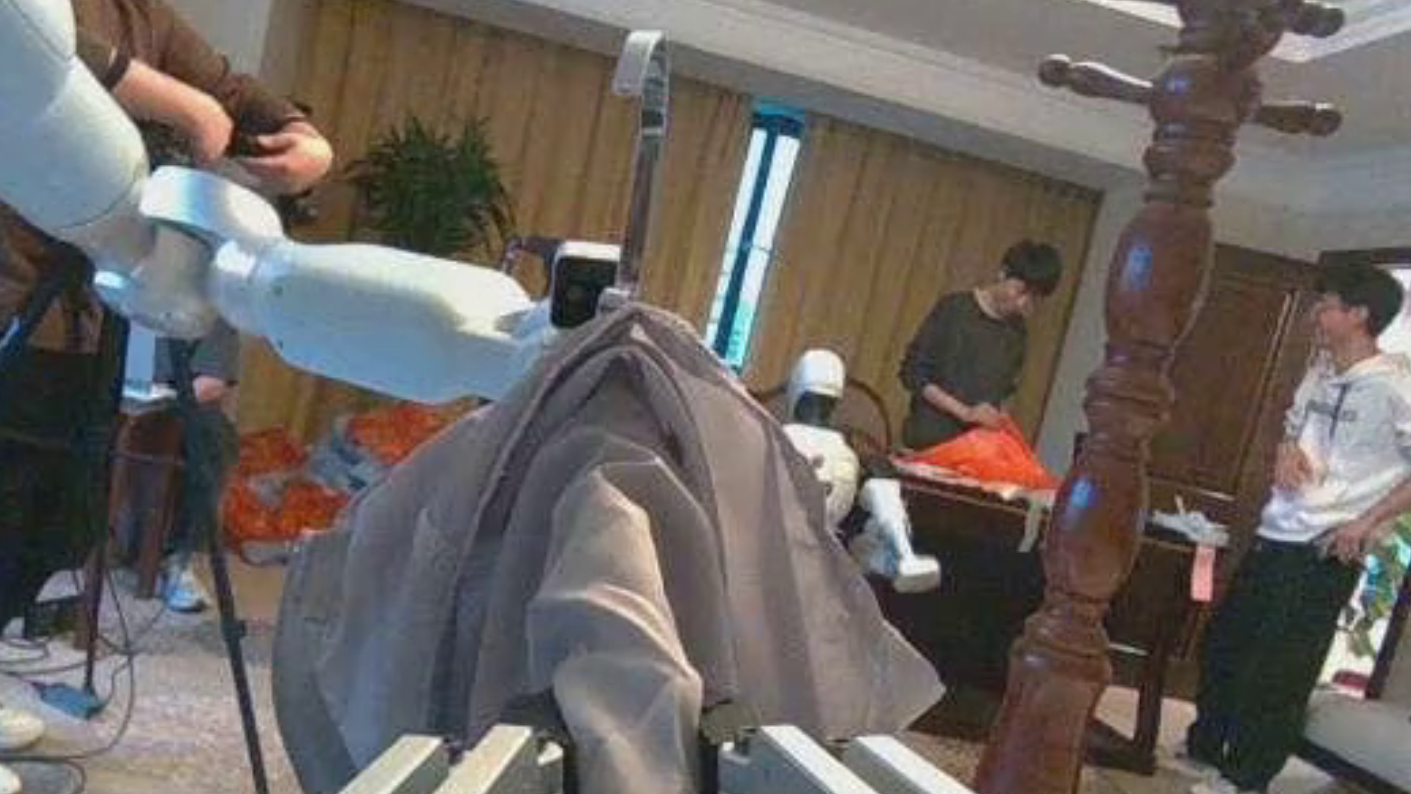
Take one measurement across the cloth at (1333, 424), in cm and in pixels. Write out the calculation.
Actual size ≈ 41.7 cm
Edges: (1308, 371), (1370, 504)
Apparent size = √((1370 − 1308)² + (504 − 371)²) = 147 px
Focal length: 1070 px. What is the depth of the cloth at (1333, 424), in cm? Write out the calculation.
Distance from the camera = focal length × actual size / apparent size = 1070 × 41.7 / 147 = 303.5 cm
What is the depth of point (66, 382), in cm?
171.6
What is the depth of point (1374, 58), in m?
3.545
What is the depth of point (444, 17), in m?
4.882
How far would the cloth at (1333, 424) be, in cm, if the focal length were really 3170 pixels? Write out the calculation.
Distance from the camera = focal length × actual size / apparent size = 3170 × 41.7 / 147 = 899.2 cm
